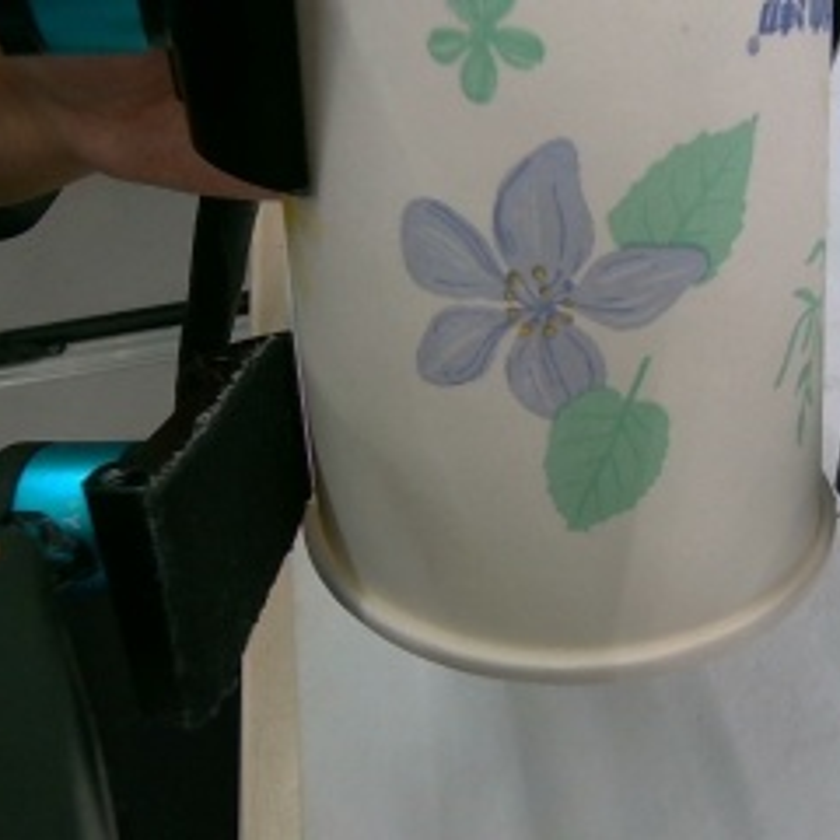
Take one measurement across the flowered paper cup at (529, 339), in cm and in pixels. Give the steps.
Actual span ≈ 6.0 cm
Edges: (299, 339), (820, 339)
Span in pixels = 820 - 299 = 521 px
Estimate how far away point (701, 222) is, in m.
0.073
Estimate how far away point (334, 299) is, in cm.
8.3
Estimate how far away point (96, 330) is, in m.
1.394
